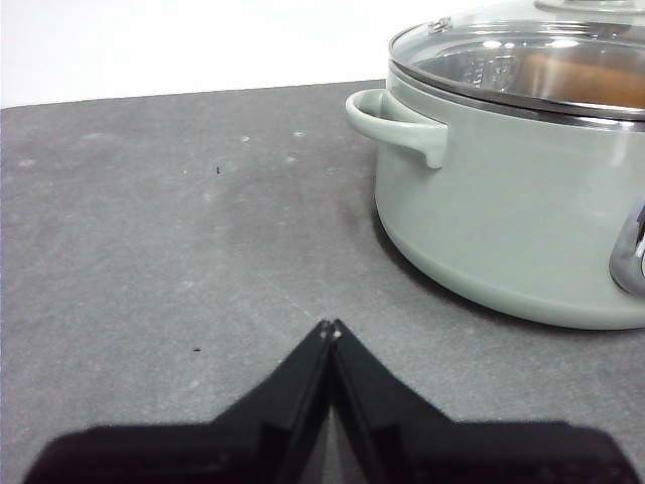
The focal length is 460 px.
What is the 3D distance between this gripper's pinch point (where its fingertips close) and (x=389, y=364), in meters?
0.146

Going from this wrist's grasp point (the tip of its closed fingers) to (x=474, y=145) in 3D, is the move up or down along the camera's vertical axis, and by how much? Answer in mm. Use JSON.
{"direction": "up", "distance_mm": 75}

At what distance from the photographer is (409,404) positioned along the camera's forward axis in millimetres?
84

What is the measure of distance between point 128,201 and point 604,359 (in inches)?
15.72

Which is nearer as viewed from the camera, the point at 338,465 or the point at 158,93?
the point at 338,465

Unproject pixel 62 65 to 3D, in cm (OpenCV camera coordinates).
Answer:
(-38.2, -25.5, 65.8)

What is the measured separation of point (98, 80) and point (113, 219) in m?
0.382

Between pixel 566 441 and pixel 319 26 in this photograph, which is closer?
pixel 566 441

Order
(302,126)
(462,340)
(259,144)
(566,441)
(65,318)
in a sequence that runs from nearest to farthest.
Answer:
(566,441), (462,340), (65,318), (259,144), (302,126)

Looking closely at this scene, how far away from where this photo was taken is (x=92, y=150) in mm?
528

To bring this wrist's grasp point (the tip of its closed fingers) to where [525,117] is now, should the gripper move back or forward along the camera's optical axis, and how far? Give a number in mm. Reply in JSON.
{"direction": "forward", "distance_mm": 77}

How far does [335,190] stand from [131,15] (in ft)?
1.432

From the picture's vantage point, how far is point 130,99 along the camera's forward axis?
0.680m

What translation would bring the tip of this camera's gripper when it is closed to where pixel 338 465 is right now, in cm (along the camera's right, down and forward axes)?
(0.4, 8.0, 8.7)

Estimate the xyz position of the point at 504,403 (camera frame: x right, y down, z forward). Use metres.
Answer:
(0.092, 0.086, 0.244)

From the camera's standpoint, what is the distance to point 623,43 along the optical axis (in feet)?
1.149

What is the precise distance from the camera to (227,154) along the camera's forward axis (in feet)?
1.677

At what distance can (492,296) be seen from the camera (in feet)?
0.877

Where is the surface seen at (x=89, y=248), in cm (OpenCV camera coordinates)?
(-19.3, 0.5, 36.9)

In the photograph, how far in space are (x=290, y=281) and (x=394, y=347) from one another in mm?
93

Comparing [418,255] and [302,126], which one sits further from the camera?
[302,126]

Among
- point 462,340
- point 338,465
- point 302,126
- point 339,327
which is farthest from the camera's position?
point 302,126

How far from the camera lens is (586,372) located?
258 mm

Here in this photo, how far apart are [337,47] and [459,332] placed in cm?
56.5

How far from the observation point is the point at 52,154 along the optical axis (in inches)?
20.56

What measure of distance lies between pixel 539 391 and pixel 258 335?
165 millimetres

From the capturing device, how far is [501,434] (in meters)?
0.056
